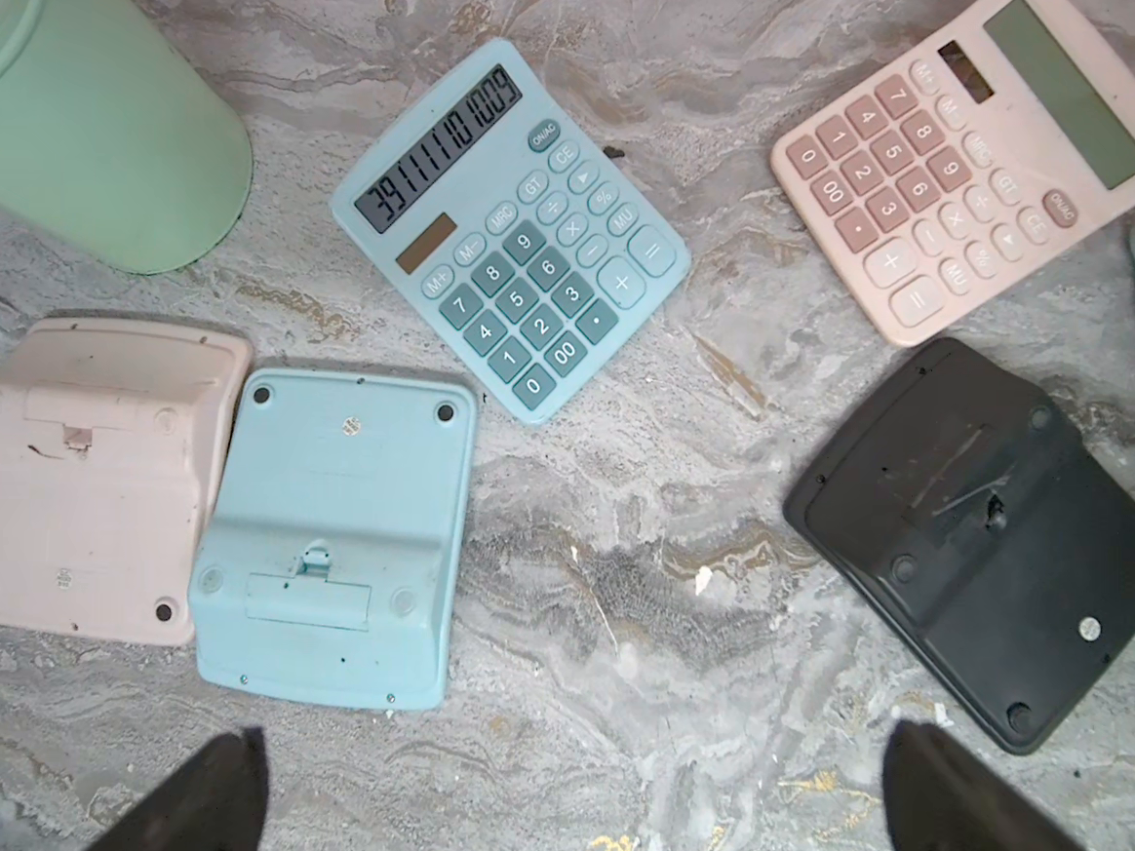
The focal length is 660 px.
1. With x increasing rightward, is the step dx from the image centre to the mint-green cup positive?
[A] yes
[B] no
B
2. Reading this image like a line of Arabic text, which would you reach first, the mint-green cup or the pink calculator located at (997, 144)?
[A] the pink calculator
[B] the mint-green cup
A
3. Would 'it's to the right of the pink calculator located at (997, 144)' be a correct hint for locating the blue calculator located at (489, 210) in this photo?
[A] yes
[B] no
B
